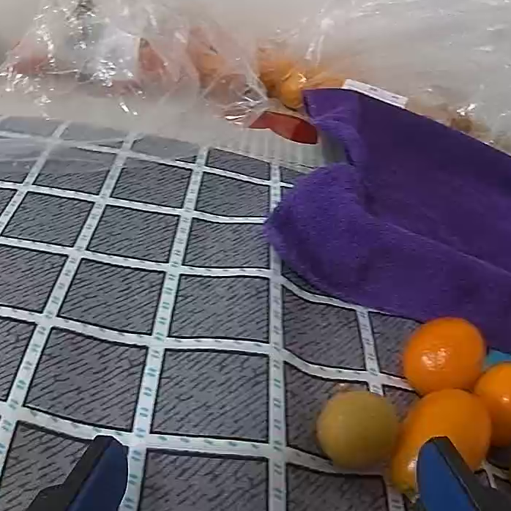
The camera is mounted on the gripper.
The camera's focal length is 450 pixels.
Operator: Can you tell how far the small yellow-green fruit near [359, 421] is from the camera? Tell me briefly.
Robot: Roughly 0.132 metres from the viewpoint.
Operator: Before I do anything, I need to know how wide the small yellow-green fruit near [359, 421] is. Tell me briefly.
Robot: Something like 0.026 metres.
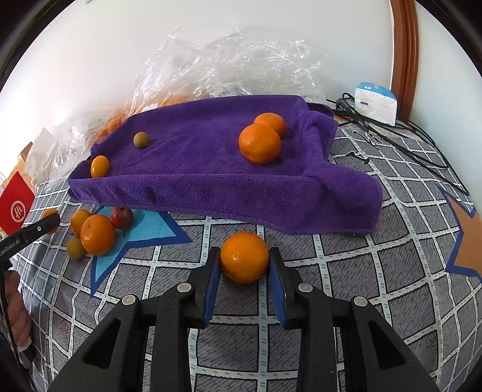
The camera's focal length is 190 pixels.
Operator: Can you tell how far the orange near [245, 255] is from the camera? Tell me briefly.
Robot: Roughly 0.101 metres from the viewpoint.
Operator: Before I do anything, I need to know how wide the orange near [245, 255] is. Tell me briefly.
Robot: Something like 0.028 metres.
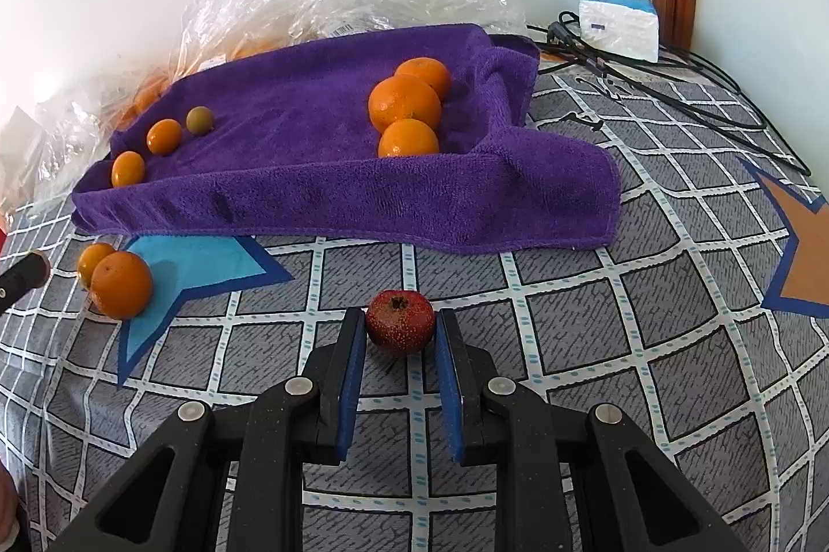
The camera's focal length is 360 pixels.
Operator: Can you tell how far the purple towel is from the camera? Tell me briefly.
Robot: Roughly 0.154 metres from the viewpoint.
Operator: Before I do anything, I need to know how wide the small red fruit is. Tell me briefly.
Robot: Something like 0.022 metres.
